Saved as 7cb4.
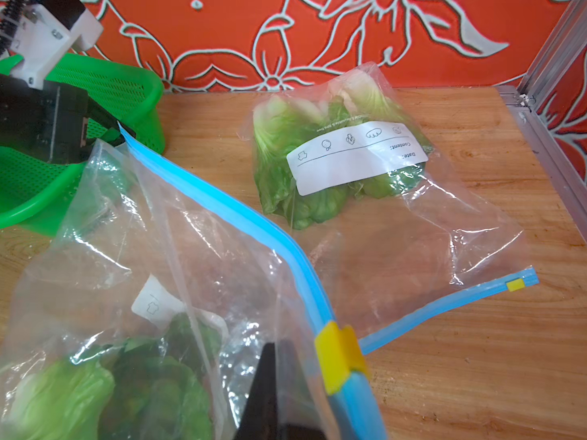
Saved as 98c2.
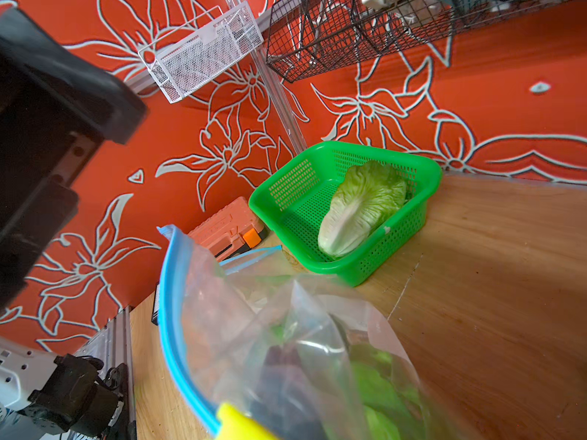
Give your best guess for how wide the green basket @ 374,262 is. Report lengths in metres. 0.268 meters
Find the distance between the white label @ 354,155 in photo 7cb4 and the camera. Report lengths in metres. Looks like 0.286 meters.
